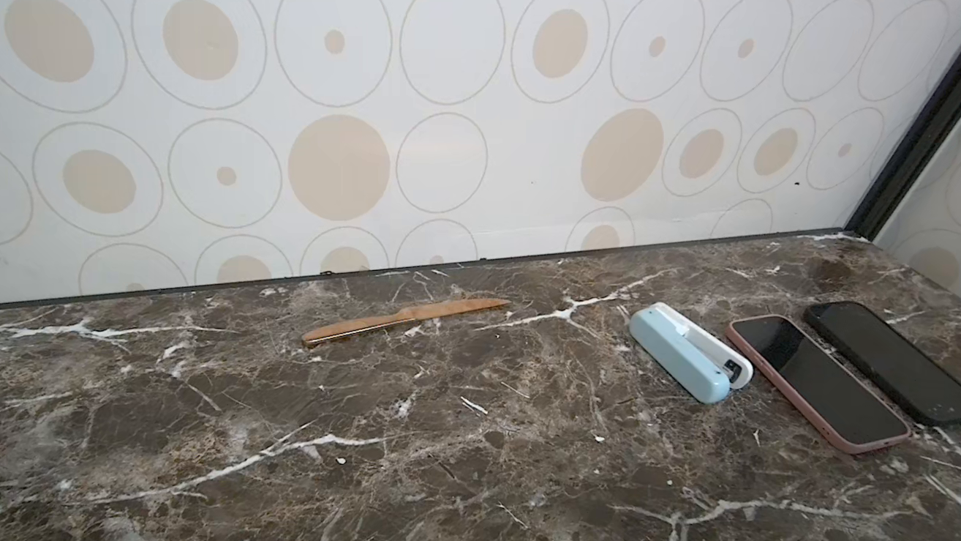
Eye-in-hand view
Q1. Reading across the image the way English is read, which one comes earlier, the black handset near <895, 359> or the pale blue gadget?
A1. the pale blue gadget

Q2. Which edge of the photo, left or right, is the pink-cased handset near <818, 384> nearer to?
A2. right

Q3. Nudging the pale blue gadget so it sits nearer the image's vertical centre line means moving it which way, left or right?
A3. left

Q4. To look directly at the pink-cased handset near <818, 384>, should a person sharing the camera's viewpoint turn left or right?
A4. right

